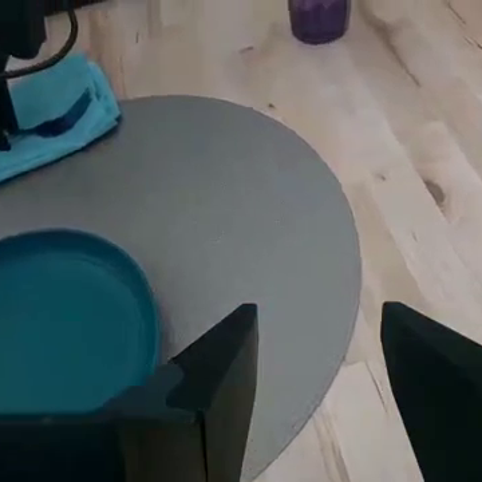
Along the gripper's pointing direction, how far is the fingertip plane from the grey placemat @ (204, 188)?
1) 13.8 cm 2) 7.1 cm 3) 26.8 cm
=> 3
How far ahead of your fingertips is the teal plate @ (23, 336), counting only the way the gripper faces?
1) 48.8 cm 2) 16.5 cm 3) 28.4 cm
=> 2
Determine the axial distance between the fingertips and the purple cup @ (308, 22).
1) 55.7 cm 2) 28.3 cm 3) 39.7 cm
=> 3
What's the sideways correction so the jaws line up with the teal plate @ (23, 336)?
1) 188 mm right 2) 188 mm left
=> 2
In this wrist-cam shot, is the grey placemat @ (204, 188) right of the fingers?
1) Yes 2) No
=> 2
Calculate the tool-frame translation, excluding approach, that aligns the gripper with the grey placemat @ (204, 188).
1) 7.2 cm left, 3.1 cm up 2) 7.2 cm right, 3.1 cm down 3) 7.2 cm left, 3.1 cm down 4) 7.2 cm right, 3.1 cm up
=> 3
